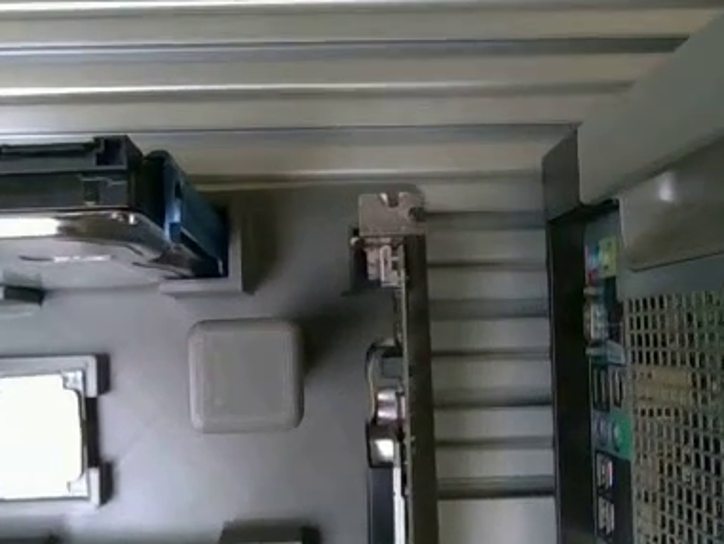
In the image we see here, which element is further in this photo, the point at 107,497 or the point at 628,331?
the point at 107,497

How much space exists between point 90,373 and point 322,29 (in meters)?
0.19

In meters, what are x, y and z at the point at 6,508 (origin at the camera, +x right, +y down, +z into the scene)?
(-0.151, 0.101, 0.306)

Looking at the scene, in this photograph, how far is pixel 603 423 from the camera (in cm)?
30.9

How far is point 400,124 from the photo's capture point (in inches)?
13.61

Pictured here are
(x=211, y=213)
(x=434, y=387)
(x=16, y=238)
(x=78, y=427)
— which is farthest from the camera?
(x=434, y=387)

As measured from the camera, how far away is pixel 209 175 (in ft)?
1.11

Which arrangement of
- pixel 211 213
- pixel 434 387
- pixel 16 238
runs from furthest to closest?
pixel 434 387 → pixel 211 213 → pixel 16 238

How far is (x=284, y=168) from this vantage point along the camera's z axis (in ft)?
1.12

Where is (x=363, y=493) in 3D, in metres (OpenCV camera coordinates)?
(0.001, 0.097, 0.325)

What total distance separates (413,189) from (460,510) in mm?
146

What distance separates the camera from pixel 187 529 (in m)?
0.32

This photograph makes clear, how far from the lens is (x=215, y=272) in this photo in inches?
11.86

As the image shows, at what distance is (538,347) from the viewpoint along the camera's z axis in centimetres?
33.9

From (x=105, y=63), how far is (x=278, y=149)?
90 millimetres

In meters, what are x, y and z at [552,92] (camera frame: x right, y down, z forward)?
(0.087, -0.082, 0.350)

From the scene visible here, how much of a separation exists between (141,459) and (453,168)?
19.0 centimetres

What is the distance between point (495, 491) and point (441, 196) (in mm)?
134

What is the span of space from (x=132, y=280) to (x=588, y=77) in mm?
224

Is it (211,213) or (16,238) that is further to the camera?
(211,213)

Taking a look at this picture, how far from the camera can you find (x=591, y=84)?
1.151ft

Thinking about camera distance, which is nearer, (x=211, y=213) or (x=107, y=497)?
(x=211, y=213)

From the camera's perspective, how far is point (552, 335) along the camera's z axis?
0.32 m
